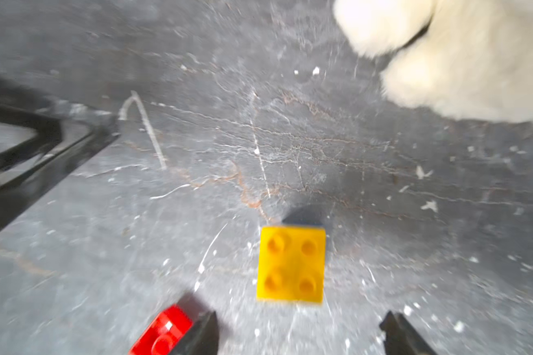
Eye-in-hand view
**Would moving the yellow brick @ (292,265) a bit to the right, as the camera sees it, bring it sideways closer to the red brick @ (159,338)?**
no

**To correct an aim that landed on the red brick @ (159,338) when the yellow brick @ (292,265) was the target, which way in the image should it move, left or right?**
right

